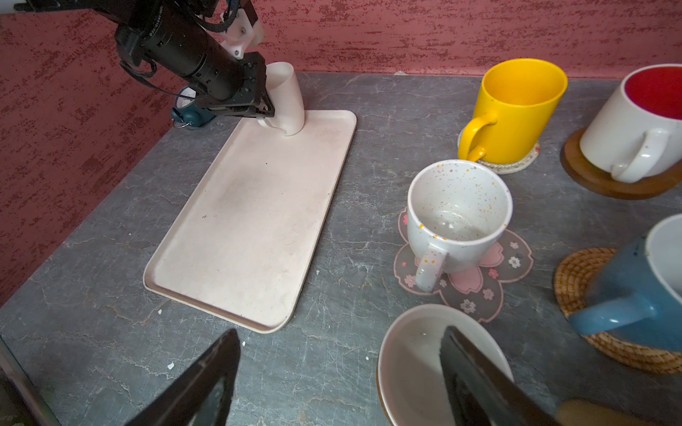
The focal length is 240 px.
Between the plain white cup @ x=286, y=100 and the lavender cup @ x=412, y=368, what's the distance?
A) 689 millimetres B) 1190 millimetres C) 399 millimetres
C
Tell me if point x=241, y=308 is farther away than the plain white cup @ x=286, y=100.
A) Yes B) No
B
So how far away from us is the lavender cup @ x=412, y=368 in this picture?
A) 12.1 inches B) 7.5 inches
B
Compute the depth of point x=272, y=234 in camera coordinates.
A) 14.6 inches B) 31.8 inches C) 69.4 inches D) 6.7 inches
A
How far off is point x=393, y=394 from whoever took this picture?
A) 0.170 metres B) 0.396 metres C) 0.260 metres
A
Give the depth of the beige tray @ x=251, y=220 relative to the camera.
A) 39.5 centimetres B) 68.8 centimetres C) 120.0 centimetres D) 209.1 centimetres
A
